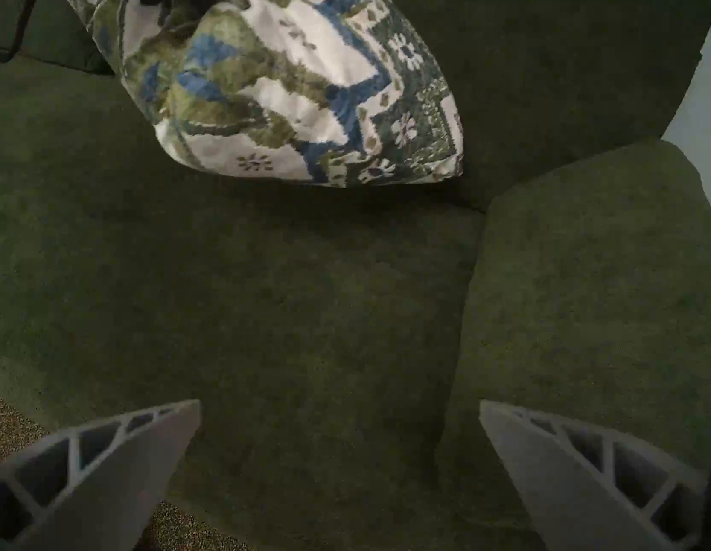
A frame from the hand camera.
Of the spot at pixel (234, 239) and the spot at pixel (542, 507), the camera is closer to the spot at pixel (542, 507).
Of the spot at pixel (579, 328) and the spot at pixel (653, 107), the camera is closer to the spot at pixel (579, 328).
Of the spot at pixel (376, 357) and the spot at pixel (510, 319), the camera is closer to the spot at pixel (510, 319).
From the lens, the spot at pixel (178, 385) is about 42 cm away.
